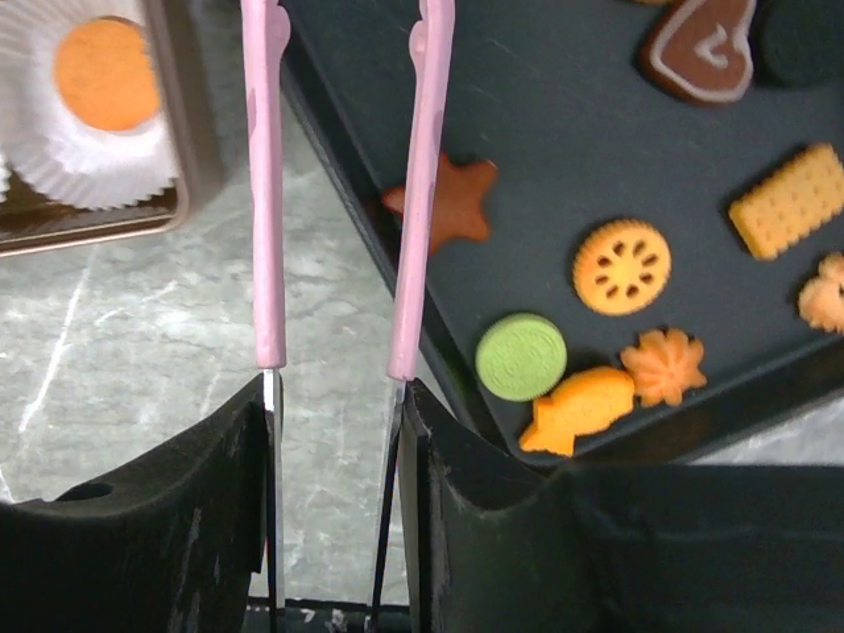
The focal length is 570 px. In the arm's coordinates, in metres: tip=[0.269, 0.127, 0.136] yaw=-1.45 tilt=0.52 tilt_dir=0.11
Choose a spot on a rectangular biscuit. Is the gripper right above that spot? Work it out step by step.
Rectangular biscuit: pixel (797, 201)
Going straight down, the gripper lands at: (349, 261)
Offset right in the image: about 0.203 m
Offset up in the image: about 0.029 m
Image right, in the arm's axes = (cos(yaw), sin(yaw)) = (cos(-1.45), sin(-1.45)) = (0.121, -0.993)
Image up, in the arm's axes = (-sin(yaw), cos(yaw)) = (0.993, 0.121)
Move = offset right * image right + offset up * image up = 0.203 * (0.121, -0.993) + 0.029 * (0.993, 0.121) = (0.053, -0.198) m
Target = tip + move = (0.269, 0.127) + (0.053, -0.198) = (0.322, -0.071) m
Distance to move = sqrt(0.053^2 + (-0.198)^2) = 0.205 m
Lined up (within 0.02 m)? 0.205 >= 0.02, so no
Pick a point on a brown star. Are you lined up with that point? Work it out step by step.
Brown star: pixel (458, 223)
Going straight down, the gripper lands at: (349, 261)
Offset right in the image: about 0.048 m
Offset up in the image: about 0.020 m
Image right, in the arm's axes = (cos(yaw), sin(yaw)) = (cos(-1.45), sin(-1.45)) = (0.121, -0.993)
Image up, in the arm's axes = (-sin(yaw), cos(yaw)) = (0.993, 0.121)
Move = offset right * image right + offset up * image up = 0.048 * (0.121, -0.993) + 0.020 * (0.993, 0.121) = (0.026, -0.045) m
Target = tip + move = (0.269, 0.127) + (0.026, -0.045) = (0.295, 0.082) m
Distance to move = sqrt(0.026^2 + (-0.045)^2) = 0.052 m
Lined up (within 0.02 m)? 0.052 >= 0.02, so no
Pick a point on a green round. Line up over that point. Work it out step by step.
Green round: pixel (521, 350)
Going straight down, the gripper lands at: (349, 261)
Offset right in the image: about 0.083 m
Offset up in the image: about -0.043 m
Image right, in the arm's axes = (cos(yaw), sin(yaw)) = (cos(-1.45), sin(-1.45)) = (0.121, -0.993)
Image up, in the arm's axes = (-sin(yaw), cos(yaw)) = (0.993, 0.121)
Move = offset right * image right + offset up * image up = 0.083 * (0.121, -0.993) + (-0.043) * (0.993, 0.121) = (-0.033, -0.088) m
Target = tip + move = (0.269, 0.127) + (-0.033, -0.088) = (0.236, 0.039) m
Distance to move = sqrt((-0.033)^2 + (-0.088)^2) = 0.094 m
Lined up already (within 0.02 m)? 0.094 >= 0.02, so no
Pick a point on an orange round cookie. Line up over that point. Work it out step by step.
Orange round cookie: pixel (621, 264)
Going straight down, the gripper lands at: (349, 261)
Offset right in the image: about 0.126 m
Offset up in the image: about 0.000 m
Image right, in the arm's axes = (cos(yaw), sin(yaw)) = (cos(-1.45), sin(-1.45)) = (0.121, -0.993)
Image up, in the arm's axes = (-sin(yaw), cos(yaw)) = (0.993, 0.121)
Move = offset right * image right + offset up * image up = 0.126 * (0.121, -0.993) + 0.000 * (0.993, 0.121) = (0.015, -0.125) m
Target = tip + move = (0.269, 0.127) + (0.015, -0.125) = (0.284, 0.002) m
Distance to move = sqrt(0.015^2 + (-0.125)^2) = 0.126 m
Lined up already (within 0.02 m)? 0.126 >= 0.02, so no
